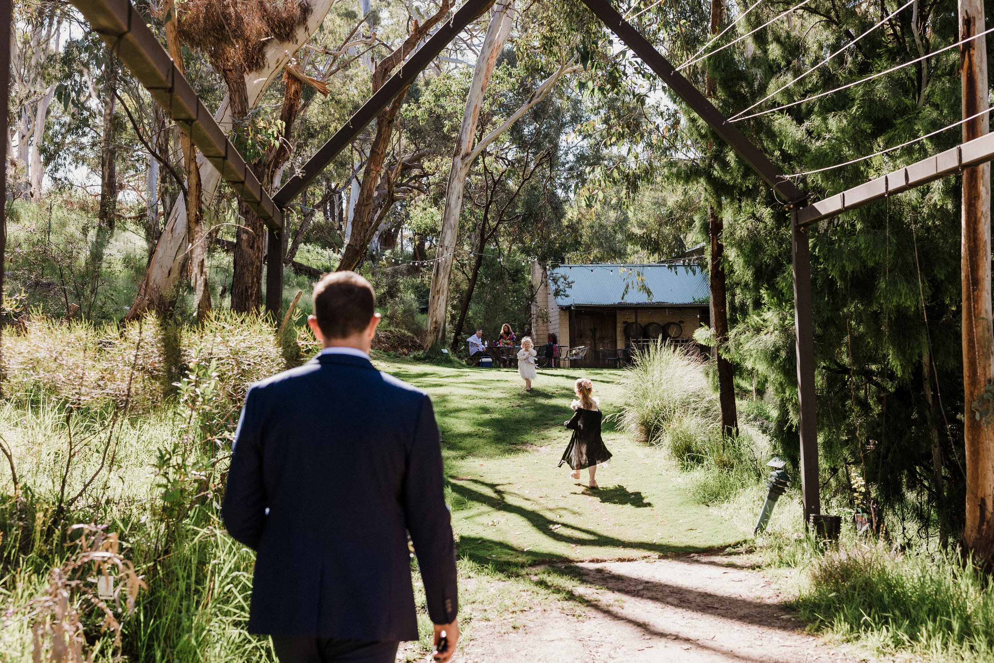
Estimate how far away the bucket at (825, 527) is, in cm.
560.2
